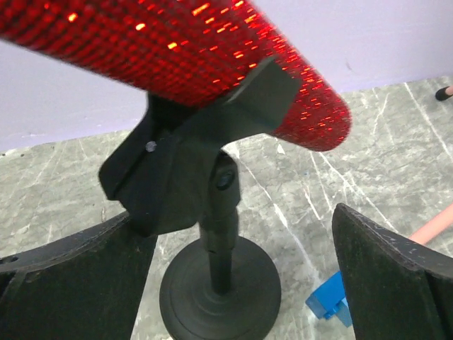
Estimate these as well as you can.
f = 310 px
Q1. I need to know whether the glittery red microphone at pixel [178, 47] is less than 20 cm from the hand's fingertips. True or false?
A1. True

